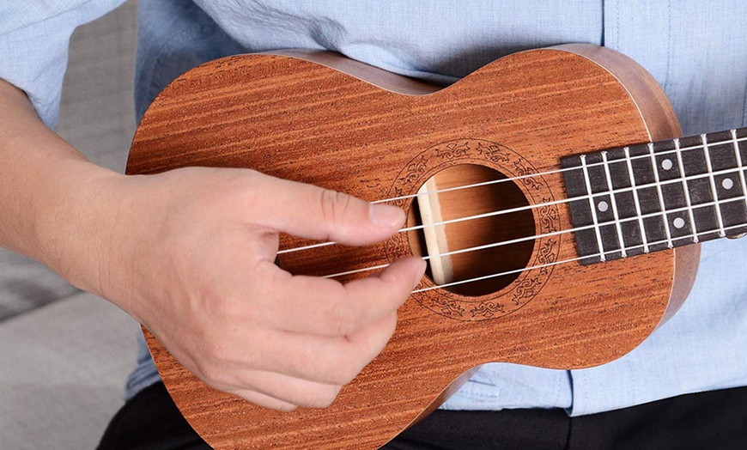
<question>What length does the fret wire at (592, 207) have, in mm? No need to be exact. Number only.</question>
<answer>46</answer>
